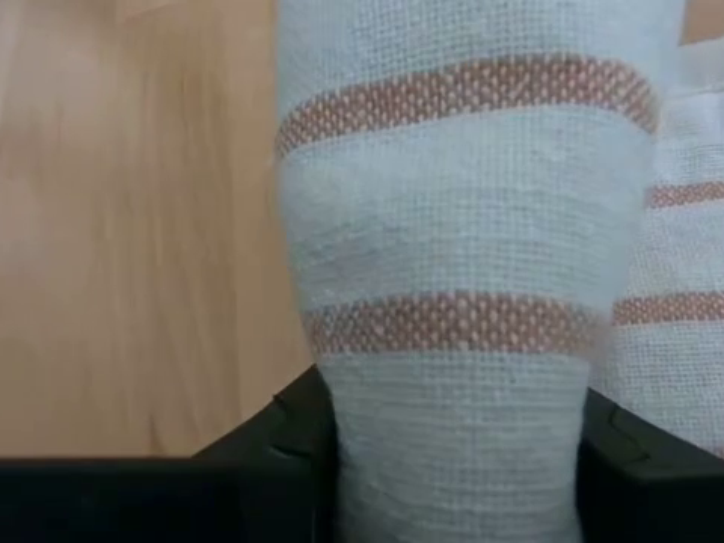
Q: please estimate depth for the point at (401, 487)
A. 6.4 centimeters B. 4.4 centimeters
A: A
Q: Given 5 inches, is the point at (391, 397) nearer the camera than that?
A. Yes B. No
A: A
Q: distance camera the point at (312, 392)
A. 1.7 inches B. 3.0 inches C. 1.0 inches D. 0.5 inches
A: B
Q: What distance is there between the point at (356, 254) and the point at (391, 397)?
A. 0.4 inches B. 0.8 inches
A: B
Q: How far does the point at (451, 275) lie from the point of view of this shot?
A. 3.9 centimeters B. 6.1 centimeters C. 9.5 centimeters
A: B
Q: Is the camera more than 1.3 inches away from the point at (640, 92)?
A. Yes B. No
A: A
